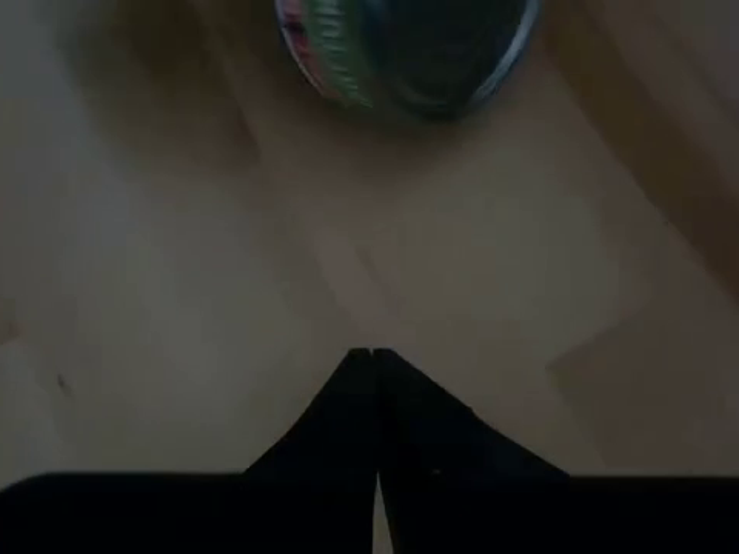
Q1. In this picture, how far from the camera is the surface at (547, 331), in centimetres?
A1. 16.2 cm.

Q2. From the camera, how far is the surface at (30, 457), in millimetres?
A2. 136 mm.

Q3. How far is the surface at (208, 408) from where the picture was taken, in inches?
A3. 5.7 in.

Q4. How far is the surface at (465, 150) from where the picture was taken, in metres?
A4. 0.175 m.

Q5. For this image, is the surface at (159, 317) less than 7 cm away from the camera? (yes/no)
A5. No.

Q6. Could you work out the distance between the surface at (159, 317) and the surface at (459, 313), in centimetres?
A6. 9.3 cm.

